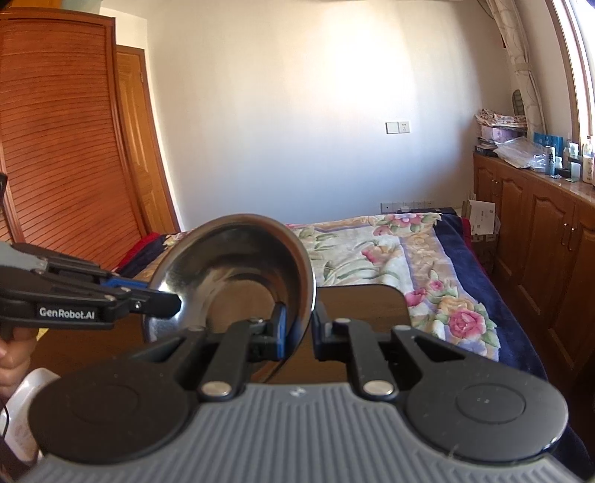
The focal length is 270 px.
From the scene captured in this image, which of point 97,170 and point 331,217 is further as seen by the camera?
point 331,217

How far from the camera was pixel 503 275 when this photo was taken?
1347 millimetres

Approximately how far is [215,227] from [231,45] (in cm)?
215.2

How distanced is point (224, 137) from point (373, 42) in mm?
1323

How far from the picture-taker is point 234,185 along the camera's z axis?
83.53 inches

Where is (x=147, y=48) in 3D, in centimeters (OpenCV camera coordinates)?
(-134.8, -175.6, 171.6)

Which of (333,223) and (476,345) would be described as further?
(333,223)

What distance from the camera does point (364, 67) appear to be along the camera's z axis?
1580 millimetres

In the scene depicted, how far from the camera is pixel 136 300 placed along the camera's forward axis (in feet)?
0.527

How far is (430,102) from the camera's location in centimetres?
158.2

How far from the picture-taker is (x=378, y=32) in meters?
1.440

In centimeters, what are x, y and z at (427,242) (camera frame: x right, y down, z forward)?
(51.3, -0.9, 102.0)

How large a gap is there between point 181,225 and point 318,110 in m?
1.517

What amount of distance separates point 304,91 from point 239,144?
24.93 inches

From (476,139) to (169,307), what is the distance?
2.144m

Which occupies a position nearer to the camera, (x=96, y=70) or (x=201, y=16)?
(x=96, y=70)

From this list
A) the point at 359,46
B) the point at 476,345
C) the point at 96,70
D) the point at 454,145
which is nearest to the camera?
the point at 476,345

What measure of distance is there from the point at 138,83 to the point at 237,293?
2.436m

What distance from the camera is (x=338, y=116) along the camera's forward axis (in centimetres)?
176.8

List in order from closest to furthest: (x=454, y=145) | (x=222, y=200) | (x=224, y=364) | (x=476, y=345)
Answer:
(x=224, y=364)
(x=476, y=345)
(x=454, y=145)
(x=222, y=200)

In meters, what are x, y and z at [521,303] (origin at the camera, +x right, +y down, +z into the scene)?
(1.206, 0.320, 1.115)

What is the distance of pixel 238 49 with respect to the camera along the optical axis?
65.41 inches

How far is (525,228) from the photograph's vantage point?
1079 millimetres
